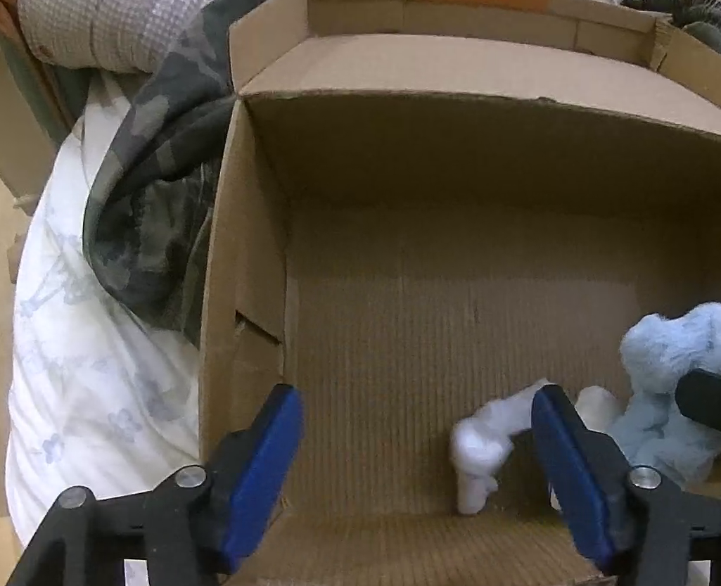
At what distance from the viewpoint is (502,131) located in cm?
17.2

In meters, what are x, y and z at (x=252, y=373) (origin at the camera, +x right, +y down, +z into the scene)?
(-0.047, 0.034, 0.179)

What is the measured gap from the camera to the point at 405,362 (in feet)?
0.760

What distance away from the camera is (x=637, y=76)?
0.732ft

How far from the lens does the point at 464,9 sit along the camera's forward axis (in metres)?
0.270

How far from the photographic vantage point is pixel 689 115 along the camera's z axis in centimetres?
16.2

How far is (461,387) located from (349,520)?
9.4 centimetres

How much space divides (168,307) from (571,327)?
0.241 meters

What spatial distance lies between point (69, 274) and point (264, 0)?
26.0 centimetres

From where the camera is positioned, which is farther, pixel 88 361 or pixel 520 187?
pixel 88 361

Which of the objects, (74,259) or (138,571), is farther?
(74,259)

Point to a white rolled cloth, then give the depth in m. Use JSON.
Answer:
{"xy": [485, 441], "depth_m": 0.192}

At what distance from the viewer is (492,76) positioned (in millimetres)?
176

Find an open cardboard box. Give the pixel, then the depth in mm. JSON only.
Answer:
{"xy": [224, 247], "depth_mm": 150}

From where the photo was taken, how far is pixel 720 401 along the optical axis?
11.0 centimetres

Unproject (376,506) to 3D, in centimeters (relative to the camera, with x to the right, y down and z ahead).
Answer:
(0.6, 11.3, 21.0)

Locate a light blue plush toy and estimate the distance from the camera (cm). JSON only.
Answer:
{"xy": [688, 367], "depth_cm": 13.2}

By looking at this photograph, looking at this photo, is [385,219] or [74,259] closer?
[385,219]

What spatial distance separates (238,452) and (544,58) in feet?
0.856

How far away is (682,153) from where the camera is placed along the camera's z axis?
6.48 inches
